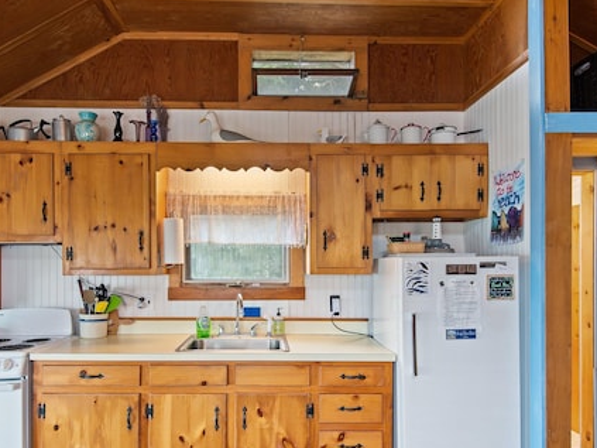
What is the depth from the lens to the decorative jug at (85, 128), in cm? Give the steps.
Opposite edges: (86, 110), (86, 141)
Real span across the view ≈ 19.3 cm
Span in pixels = 141 - 110 = 31 px
Focal length ≈ 500 px
Distance = focal length × real span / span in pixels = 500 × 19.3 / 31 = 311.3 cm
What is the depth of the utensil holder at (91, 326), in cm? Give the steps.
Opposite edges: (78, 326), (108, 326)
Real span across the view ≈ 19.2 cm
Span in pixels = 108 - 78 = 30 px
Distance = focal length × real span / span in pixels = 500 × 19.2 / 30 = 320.0 cm
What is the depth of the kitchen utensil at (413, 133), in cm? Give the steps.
Opposite edges: (399, 132), (427, 132)
Real span across the view ≈ 18.1 cm
Span in pixels = 427 - 399 = 28 px
Distance = focal length × real span / span in pixels = 500 × 18.1 / 28 = 323.2 cm
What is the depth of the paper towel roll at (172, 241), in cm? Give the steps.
Opposite edges: (173, 217), (173, 265)
Real span across the view ≈ 30.9 cm
Span in pixels = 265 - 217 = 48 px
Distance = focal length × real span / span in pixels = 500 × 30.9 / 48 = 321.9 cm
